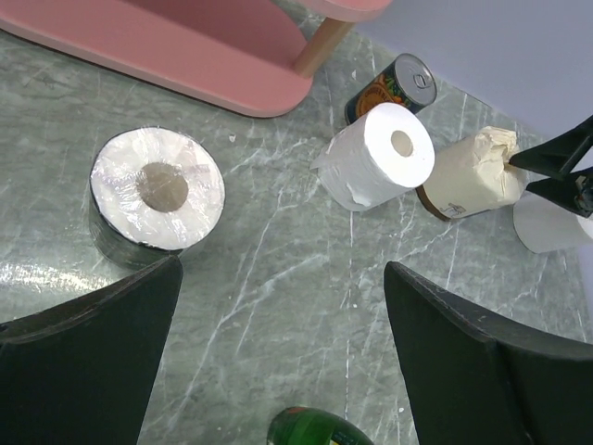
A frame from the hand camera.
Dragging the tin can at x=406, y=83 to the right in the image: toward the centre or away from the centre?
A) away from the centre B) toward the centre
A
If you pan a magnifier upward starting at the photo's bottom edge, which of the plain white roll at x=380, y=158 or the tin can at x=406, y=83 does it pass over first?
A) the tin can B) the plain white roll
B
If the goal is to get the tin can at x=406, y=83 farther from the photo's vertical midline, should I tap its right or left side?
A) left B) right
A
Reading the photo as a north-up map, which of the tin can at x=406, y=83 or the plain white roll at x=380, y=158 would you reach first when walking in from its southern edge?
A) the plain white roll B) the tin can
A
